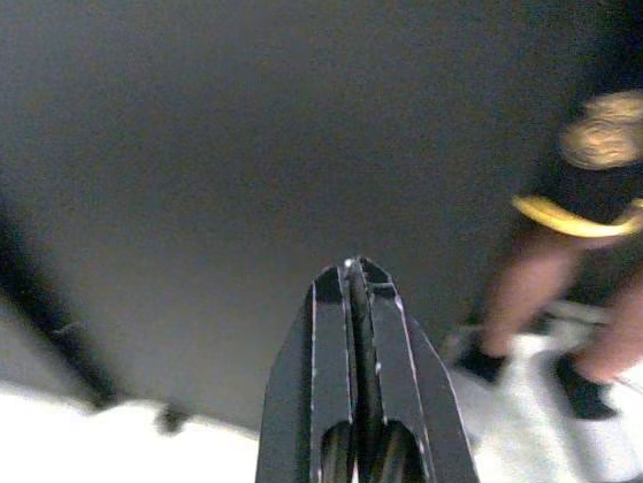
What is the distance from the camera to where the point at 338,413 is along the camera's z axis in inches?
2.69

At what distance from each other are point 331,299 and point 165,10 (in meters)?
0.23

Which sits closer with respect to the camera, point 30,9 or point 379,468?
point 379,468

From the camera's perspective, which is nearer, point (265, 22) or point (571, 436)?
point (265, 22)

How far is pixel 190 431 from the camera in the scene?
2.780 ft

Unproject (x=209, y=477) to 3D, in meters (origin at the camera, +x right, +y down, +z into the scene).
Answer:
(-0.186, 0.396, 0.794)

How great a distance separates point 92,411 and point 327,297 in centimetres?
93.9

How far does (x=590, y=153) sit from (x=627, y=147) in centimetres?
2.5

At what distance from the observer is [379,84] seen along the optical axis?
0.26m

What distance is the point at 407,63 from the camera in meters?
0.24

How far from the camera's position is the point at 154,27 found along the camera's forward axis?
0.866 feet

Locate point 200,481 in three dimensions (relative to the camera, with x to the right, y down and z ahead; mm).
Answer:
(-200, 399, 791)

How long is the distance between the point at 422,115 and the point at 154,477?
78.4cm

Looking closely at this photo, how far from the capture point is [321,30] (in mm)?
243

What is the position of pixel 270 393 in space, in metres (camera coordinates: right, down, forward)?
(-0.008, 0.024, 0.075)

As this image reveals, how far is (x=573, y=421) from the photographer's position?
2.710ft

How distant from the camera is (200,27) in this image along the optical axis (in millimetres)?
257

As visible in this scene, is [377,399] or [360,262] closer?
[377,399]

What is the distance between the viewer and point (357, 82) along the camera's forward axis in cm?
26.0

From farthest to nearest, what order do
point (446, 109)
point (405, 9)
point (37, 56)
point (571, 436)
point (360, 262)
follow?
point (571, 436), point (37, 56), point (446, 109), point (405, 9), point (360, 262)

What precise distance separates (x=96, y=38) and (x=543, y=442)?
3.079ft

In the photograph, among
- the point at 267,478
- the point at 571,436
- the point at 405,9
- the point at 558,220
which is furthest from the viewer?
the point at 571,436

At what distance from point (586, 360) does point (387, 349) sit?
86.4cm
